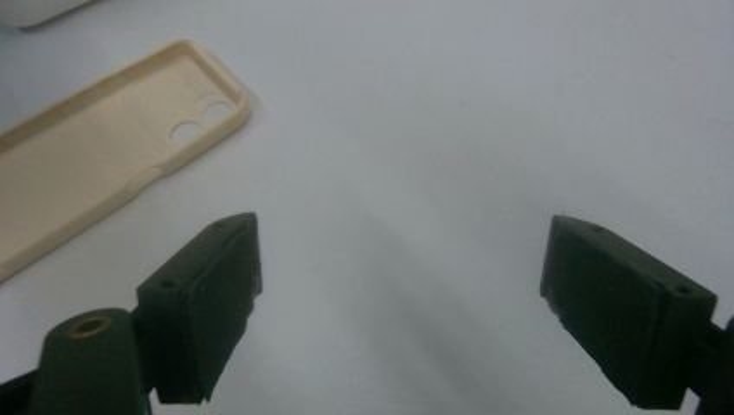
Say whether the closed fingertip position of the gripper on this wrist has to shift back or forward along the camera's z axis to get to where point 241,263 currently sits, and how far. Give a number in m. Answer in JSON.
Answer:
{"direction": "back", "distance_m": 0.027}

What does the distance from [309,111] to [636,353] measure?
189 millimetres

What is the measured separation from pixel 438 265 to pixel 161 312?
0.425 feet

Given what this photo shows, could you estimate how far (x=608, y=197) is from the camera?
0.185 meters

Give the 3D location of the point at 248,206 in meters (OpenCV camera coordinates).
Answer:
(-0.060, 0.000, 0.191)

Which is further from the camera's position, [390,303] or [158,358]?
[390,303]

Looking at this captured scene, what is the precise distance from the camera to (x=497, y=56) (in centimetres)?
23.2

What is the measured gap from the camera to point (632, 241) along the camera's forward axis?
17.4 cm

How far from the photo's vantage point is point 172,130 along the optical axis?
213mm

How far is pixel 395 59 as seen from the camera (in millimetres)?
234

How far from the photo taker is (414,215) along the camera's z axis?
186mm

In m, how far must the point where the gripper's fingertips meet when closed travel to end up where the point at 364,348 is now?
0.071

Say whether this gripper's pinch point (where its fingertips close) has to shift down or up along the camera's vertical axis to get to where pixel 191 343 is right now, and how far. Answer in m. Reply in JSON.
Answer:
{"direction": "down", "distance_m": 0.017}

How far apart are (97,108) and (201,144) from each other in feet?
0.258

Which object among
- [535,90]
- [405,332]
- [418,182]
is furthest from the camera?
[535,90]

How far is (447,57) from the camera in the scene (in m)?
0.233

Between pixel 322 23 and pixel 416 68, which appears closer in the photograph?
pixel 416 68

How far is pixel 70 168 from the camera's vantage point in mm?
204

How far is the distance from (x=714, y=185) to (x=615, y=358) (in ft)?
0.562

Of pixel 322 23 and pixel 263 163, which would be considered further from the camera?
pixel 322 23

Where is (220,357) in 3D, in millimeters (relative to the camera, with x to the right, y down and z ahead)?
(-29, 30, 75)

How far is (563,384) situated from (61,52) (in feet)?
1.130

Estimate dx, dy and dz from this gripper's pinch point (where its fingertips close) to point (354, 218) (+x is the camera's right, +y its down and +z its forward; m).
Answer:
(-0.015, -0.001, 0.073)

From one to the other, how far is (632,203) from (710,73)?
0.109 metres

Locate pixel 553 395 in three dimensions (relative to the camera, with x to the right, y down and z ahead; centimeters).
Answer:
(7.3, 7.4, 14.7)

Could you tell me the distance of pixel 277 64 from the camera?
0.236 m

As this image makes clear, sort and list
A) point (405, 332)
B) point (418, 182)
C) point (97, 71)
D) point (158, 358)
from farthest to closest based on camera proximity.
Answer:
point (97, 71) → point (418, 182) → point (405, 332) → point (158, 358)
